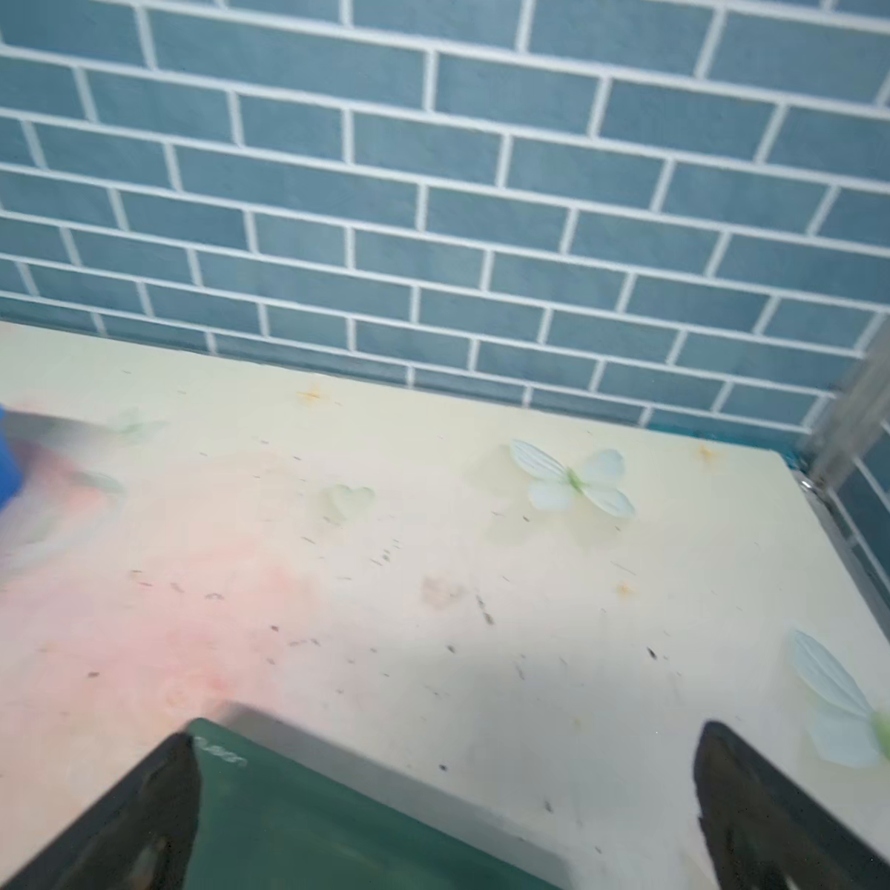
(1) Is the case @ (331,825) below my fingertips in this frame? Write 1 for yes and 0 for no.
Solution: 1
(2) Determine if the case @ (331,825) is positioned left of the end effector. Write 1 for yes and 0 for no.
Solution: 1
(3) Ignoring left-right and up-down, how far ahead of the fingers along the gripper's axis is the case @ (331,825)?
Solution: 6.6 cm
